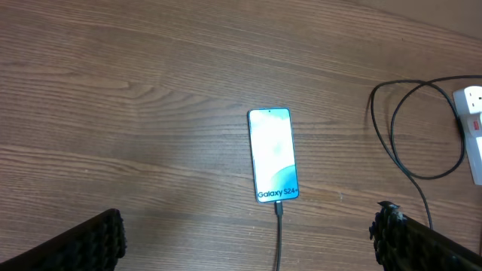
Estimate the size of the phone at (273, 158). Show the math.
Physical size ≈ 15.6 cm
Opposite edges: (268, 108), (278, 200)
Apparent size = √((278 - 268)² + (200 - 108)²) = 93 px
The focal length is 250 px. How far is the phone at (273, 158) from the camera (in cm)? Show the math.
Depth = focal length × physical size / apparent size = 250 × 15.6 / 93 = 41.9 cm
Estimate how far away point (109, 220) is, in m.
0.088
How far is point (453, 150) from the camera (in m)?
0.507
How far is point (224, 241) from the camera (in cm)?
39.2
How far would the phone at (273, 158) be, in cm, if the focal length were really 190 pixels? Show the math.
Depth = focal length × physical size / apparent size = 190 × 15.6 / 93 = 31.9 cm
